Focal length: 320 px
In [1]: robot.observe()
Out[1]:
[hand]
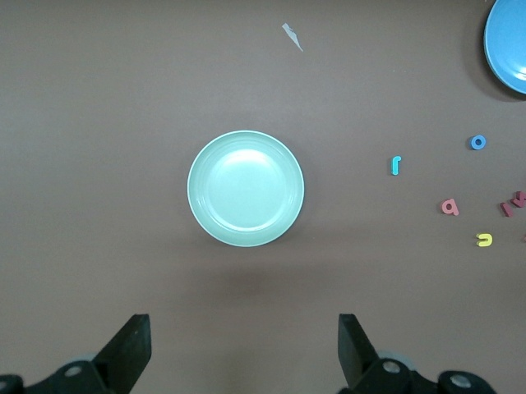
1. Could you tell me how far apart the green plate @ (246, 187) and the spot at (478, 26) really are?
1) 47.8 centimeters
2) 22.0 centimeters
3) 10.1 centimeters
1
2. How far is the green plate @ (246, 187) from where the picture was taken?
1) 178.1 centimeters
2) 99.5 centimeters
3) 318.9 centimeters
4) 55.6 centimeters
4
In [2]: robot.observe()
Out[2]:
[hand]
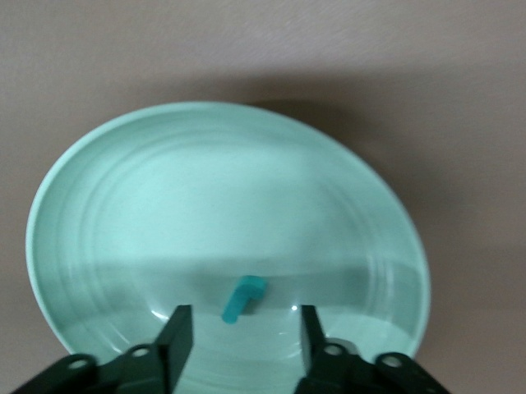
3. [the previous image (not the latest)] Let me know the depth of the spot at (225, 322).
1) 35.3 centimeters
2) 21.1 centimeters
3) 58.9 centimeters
3
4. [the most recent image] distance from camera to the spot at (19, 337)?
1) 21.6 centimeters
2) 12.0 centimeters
1
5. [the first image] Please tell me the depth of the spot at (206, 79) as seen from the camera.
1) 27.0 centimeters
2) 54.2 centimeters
2
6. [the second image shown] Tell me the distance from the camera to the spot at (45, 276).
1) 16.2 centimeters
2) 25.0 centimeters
1
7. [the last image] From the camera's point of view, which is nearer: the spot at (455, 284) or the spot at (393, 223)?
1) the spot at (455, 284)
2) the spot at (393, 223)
2
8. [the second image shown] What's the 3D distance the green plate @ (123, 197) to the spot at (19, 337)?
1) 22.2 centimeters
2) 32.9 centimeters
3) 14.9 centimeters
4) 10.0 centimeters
3
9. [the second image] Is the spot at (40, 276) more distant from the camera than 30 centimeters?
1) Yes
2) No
2
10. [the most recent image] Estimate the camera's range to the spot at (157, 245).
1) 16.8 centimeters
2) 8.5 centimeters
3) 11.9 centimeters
1
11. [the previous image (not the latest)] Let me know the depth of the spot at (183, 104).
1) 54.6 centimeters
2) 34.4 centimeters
1
